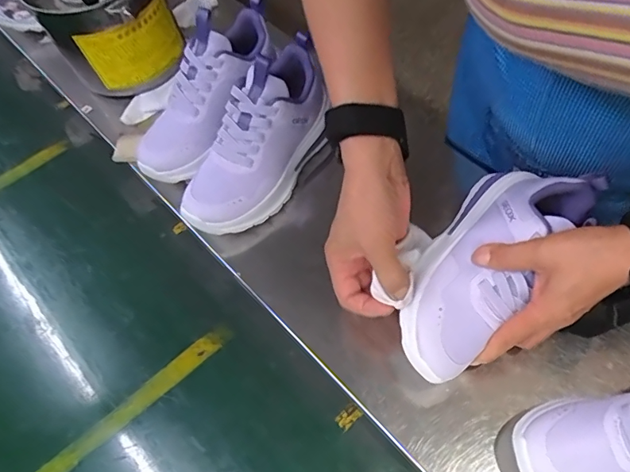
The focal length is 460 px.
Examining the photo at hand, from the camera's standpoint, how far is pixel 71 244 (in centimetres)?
54.4

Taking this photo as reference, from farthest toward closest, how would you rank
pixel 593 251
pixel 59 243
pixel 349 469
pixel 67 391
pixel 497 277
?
pixel 59 243, pixel 67 391, pixel 349 469, pixel 497 277, pixel 593 251

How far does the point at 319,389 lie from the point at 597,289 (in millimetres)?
245

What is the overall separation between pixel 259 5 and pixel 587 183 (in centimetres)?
37.2

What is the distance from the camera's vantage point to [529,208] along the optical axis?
13.63 inches

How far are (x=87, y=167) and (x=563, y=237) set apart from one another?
54.0cm

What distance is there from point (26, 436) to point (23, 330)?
10.9 centimetres

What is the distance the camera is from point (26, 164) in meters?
0.624

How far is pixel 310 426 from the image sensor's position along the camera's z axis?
0.399 m

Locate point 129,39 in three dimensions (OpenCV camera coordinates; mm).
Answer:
(-201, -215, 556)

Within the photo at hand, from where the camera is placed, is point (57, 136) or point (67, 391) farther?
point (57, 136)

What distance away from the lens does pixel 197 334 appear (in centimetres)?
46.4

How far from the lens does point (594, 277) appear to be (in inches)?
11.70

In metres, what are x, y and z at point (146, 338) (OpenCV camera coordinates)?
(-0.165, 0.104, 0.476)

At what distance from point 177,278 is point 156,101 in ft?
0.778

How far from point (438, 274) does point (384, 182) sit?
0.270ft

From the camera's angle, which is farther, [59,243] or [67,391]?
[59,243]

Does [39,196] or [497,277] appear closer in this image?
[497,277]

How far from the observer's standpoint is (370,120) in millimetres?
355

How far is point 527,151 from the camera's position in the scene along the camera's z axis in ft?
1.532

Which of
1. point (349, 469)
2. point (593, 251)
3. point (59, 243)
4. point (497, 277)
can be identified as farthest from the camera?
point (59, 243)

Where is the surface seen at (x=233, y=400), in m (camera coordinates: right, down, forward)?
(-0.073, 0.151, 0.423)

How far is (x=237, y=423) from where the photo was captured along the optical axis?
41.1cm
